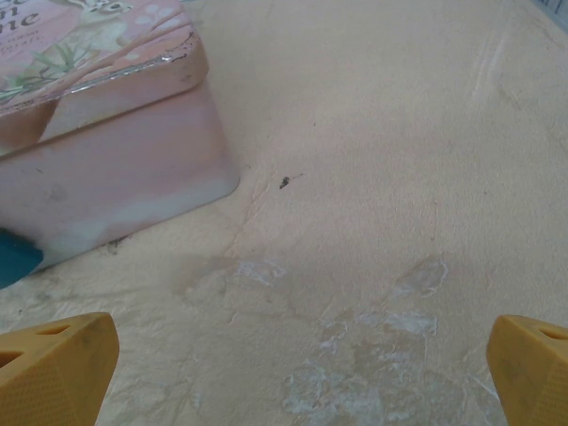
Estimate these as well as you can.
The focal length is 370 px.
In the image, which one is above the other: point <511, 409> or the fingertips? The fingertips
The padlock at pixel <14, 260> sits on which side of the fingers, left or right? Left
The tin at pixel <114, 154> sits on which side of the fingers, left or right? Left
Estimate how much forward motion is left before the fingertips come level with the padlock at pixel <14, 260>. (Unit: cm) Around 6.3 cm
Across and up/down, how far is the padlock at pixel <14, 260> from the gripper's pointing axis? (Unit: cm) Left: 12.8 cm / down: 2.5 cm
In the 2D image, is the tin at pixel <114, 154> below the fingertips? No
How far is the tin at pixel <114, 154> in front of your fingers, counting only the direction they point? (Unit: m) Around 0.079 m
